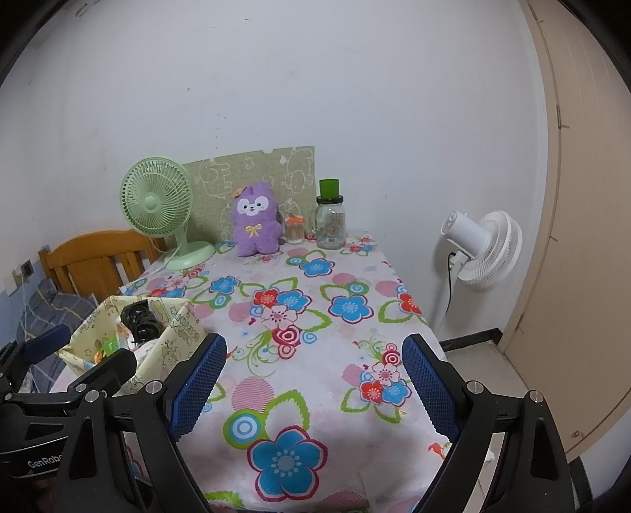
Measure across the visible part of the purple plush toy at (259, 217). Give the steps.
Physical size: about 12.5 cm
Edges: (232, 221), (276, 216)
Size in the image = sqrt((276 - 232)^2 + (221 - 216)^2) = 44 px
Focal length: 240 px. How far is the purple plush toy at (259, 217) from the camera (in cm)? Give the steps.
Depth = focal length * physical size / size in the image = 240 * 12.5 / 44 = 68.2 cm
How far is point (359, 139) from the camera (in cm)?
65.4
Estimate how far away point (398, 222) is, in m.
0.784
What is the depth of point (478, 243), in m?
0.623
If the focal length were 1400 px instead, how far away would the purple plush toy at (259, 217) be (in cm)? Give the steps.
Depth = focal length * physical size / size in the image = 1400 * 12.5 / 44 = 397.7 cm
